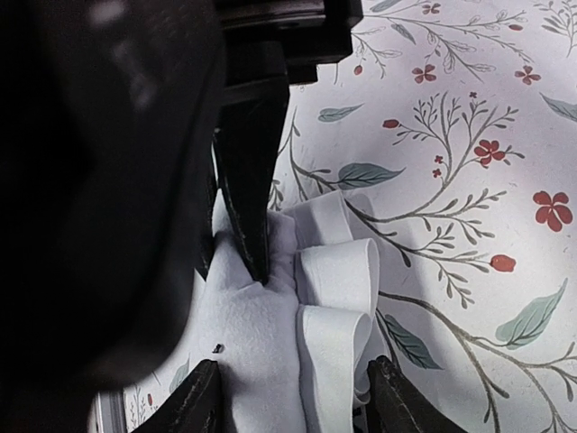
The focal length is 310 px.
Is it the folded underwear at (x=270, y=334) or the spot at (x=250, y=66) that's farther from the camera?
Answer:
the folded underwear at (x=270, y=334)
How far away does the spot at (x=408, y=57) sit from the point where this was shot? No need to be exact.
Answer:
~15 cm
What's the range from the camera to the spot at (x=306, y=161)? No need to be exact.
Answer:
~16 cm
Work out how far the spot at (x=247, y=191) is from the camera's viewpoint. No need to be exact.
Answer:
~9 cm
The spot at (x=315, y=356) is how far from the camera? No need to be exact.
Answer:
~9 cm
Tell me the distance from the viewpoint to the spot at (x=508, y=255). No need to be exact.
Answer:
~9 cm
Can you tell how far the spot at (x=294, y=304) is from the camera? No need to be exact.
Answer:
~11 cm
